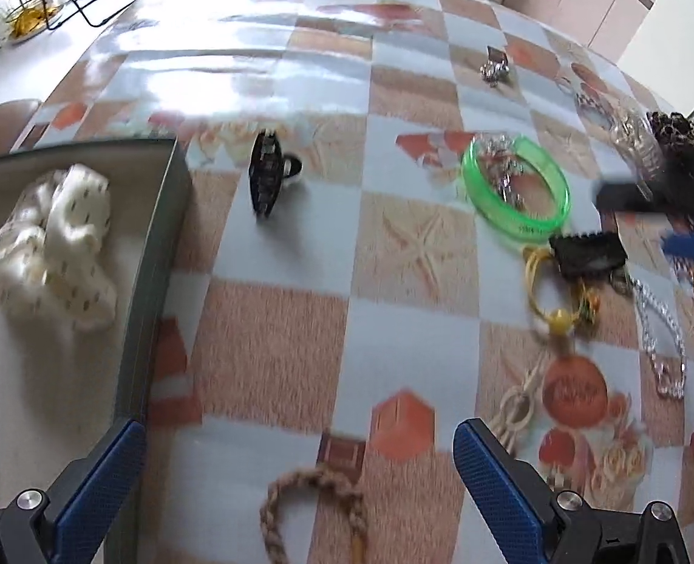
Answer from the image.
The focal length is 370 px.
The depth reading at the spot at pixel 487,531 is 13.9 cm.
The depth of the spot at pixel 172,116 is 20.8 cm.
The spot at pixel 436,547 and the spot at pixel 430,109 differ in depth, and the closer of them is the spot at pixel 436,547.
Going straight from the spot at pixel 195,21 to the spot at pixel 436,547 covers 41.2 cm.
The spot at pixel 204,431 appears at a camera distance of 14.2 cm.
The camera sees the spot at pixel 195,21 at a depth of 25.7 cm.
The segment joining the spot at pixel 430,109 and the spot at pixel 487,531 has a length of 25.4 cm.
